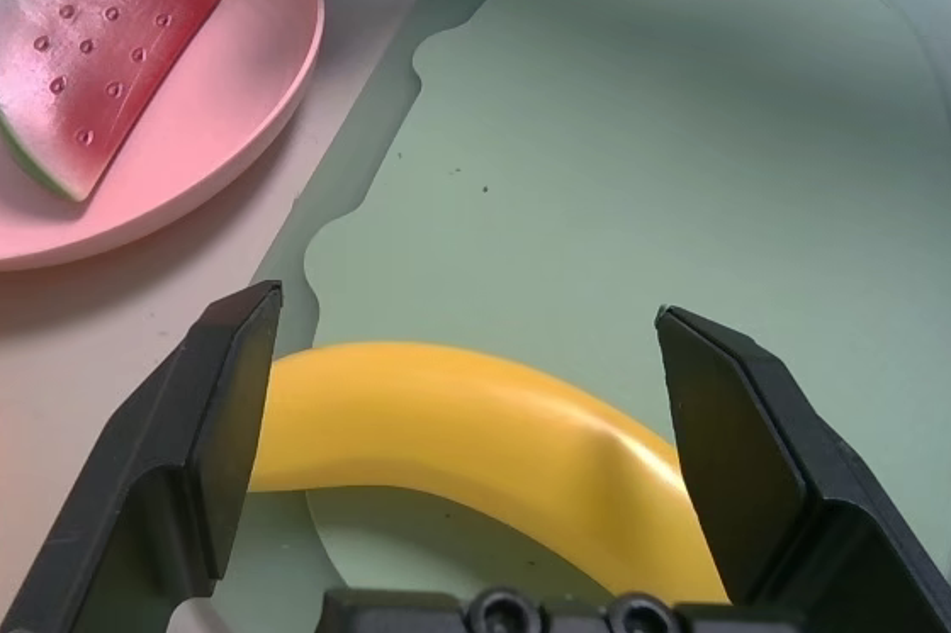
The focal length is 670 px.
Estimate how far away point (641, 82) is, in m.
0.26
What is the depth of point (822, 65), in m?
0.25
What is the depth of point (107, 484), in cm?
7.5
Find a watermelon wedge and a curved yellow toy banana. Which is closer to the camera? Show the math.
Watermelon wedge: pixel (87, 21), depth ≈ 25.9 cm
Curved yellow toy banana: pixel (488, 433), depth ≈ 14.9 cm
Depths: 14.9 < 25.9
Closer to the camera: curved yellow toy banana
